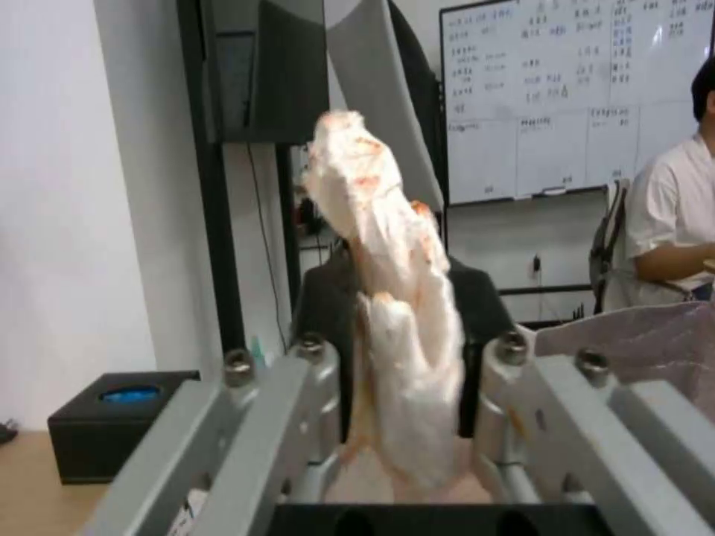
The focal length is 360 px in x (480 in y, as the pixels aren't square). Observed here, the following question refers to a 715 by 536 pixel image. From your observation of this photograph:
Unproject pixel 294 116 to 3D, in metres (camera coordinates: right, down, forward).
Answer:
(-0.165, -0.294, 0.936)

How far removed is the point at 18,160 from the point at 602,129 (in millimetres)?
2916

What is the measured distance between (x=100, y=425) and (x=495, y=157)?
2474 millimetres

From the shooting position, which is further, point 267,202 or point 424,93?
point 424,93

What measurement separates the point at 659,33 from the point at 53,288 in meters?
3.200

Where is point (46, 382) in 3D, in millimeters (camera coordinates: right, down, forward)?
(-622, 172, 715)

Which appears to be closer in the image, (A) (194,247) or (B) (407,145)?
(A) (194,247)

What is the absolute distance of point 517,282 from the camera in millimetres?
2750

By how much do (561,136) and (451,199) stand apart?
0.791 metres

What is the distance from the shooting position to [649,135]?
2.400 m

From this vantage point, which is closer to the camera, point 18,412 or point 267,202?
point 18,412

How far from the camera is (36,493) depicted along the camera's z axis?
0.592m

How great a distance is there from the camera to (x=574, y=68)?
7.758 ft

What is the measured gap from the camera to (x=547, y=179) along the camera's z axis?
2.472 meters

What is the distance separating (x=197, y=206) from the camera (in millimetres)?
829

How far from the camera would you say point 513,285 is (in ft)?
9.048

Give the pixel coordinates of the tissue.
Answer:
[388, 298]

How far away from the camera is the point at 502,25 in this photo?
2387 mm
